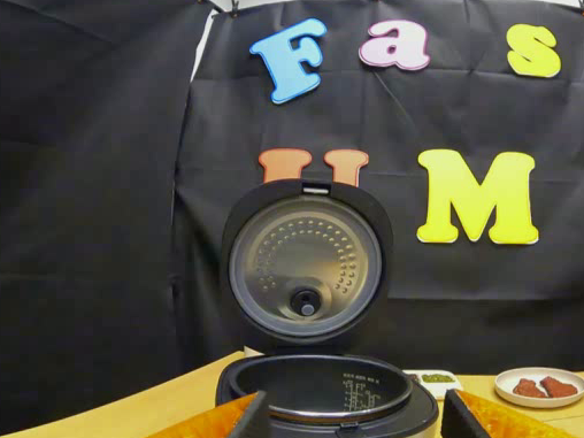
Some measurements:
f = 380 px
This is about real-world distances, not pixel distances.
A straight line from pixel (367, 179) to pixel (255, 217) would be 0.664m long.
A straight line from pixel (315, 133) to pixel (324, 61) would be 0.303m long.
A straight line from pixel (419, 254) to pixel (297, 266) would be 0.601m long.
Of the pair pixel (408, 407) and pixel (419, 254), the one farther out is pixel (419, 254).
